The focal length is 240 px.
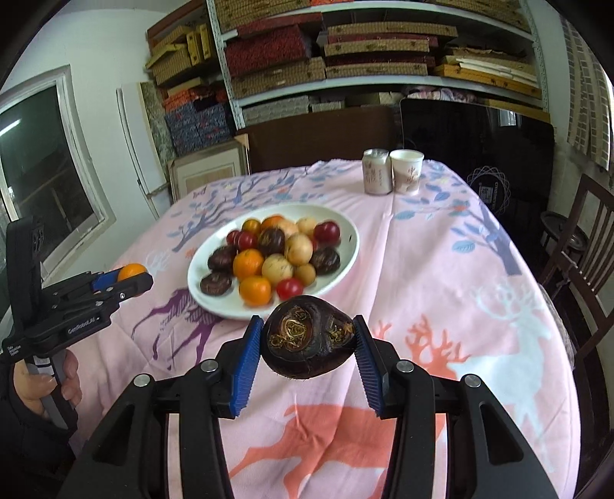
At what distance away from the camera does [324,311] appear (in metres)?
0.112

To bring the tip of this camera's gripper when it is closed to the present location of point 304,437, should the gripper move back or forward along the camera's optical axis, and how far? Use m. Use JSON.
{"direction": "forward", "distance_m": 0.030}

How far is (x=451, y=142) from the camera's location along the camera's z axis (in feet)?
2.934

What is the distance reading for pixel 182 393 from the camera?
62 millimetres

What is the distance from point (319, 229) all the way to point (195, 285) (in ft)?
0.639

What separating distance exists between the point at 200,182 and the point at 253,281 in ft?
4.510

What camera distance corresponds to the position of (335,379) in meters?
0.199

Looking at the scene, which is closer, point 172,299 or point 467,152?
point 172,299

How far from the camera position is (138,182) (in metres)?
1.204

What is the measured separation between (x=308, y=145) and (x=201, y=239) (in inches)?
37.46

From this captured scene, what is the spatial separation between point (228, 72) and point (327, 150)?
0.766 meters

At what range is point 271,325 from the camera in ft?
0.366

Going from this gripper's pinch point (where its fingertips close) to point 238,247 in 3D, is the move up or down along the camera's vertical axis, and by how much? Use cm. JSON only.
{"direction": "up", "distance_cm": 5.7}

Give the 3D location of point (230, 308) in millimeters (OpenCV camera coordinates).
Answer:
(-100, 60, 287)

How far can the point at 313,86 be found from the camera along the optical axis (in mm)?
989

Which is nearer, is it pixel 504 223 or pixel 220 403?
pixel 220 403

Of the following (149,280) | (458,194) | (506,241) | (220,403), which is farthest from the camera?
(458,194)

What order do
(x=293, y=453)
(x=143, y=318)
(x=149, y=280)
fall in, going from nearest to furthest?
(x=293, y=453)
(x=149, y=280)
(x=143, y=318)

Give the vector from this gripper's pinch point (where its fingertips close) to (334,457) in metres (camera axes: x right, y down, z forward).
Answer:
(0.019, 0.119, 0.010)

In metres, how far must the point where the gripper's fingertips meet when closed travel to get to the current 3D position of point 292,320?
0.022

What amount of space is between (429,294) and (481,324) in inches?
2.89

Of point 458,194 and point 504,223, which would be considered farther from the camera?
point 504,223

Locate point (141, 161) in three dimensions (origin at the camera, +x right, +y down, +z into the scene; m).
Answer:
(-1.122, -0.673, 1.179)

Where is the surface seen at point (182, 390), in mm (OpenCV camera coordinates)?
(-43, 44, 63)

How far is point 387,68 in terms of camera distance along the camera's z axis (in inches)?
32.92

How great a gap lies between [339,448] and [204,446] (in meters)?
0.153

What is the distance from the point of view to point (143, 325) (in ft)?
0.972
